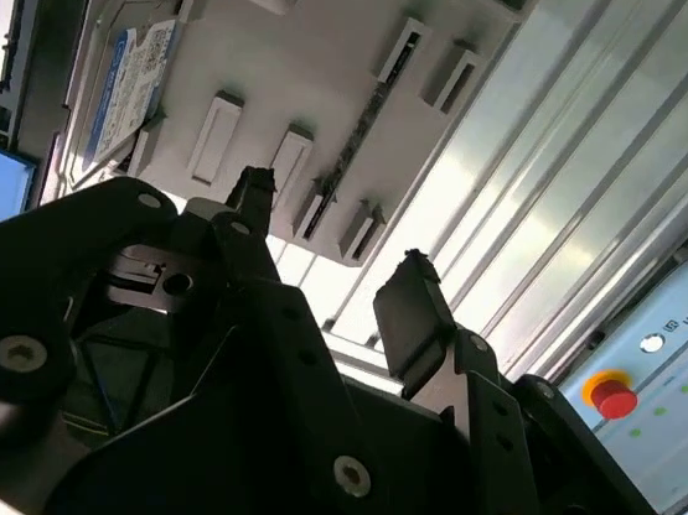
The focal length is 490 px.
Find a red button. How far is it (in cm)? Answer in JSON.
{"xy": [615, 400], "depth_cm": 36.5}
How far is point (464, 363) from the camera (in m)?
0.108
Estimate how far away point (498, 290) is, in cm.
37.7
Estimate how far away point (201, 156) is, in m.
0.304
